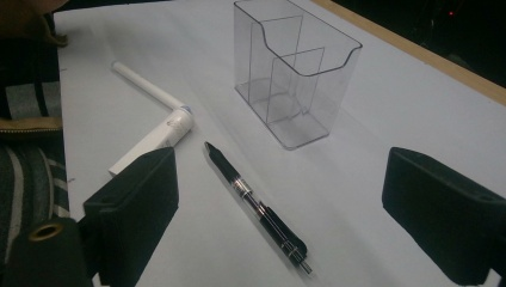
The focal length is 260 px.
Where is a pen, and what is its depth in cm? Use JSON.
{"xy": [294, 248], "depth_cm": 18.7}
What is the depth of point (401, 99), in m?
0.343
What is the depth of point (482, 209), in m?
0.061
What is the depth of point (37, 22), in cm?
34.1
